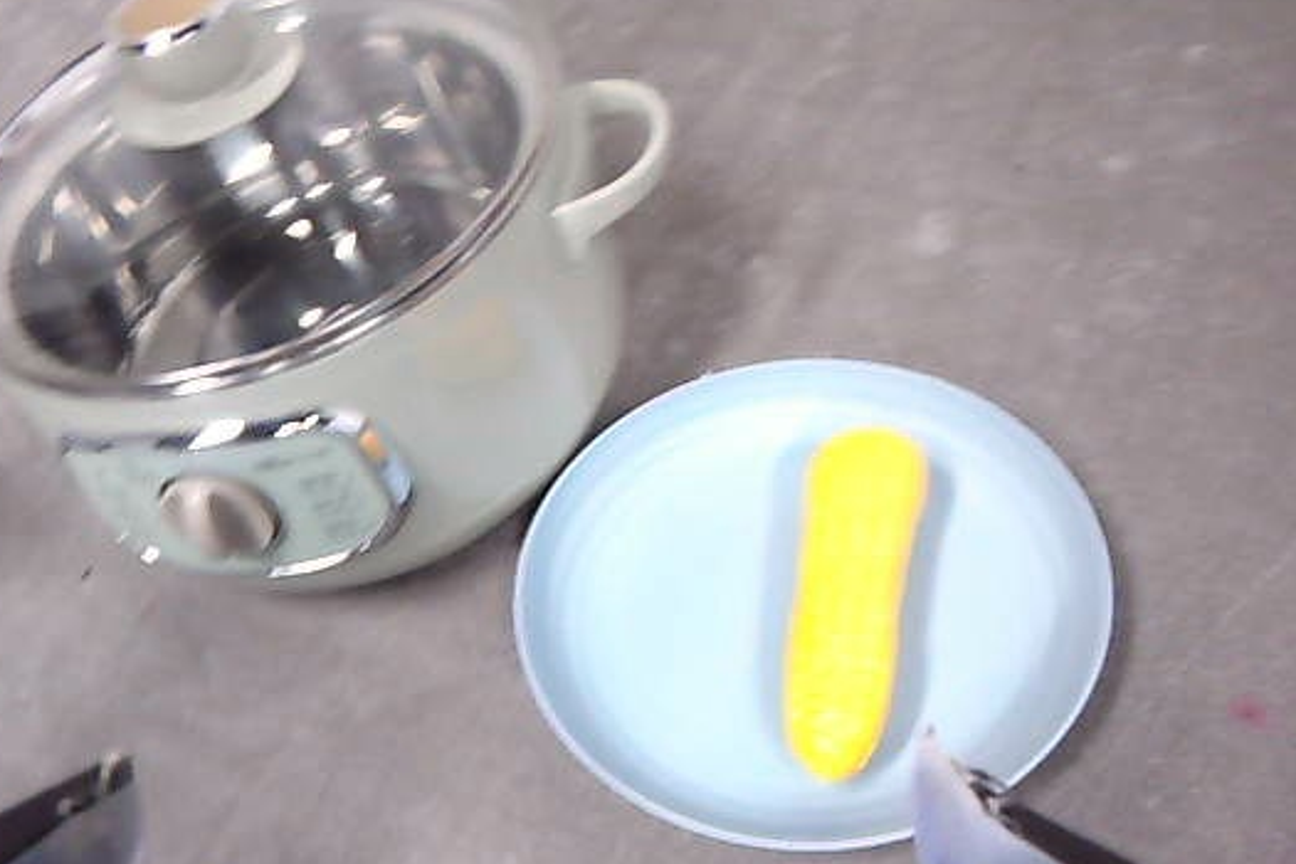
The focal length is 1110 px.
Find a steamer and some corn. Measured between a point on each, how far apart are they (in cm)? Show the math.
Steamer: pixel (470, 354), depth ≈ 37.4 cm
Corn: pixel (855, 603), depth ≈ 36.5 cm
Difference in the image plane ≈ 15.2 cm
Depth difference = 37.4 - 36.5 = 0.9 cm
Straight-line distance = √(difference in the image plane² + depth difference²) = √(15.2² + 0.9²) = 15.2 cm
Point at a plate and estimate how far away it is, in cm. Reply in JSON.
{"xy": [665, 603], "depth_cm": 41.7}
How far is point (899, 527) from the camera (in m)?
0.380
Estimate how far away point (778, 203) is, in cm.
53.4
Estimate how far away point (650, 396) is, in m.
0.485
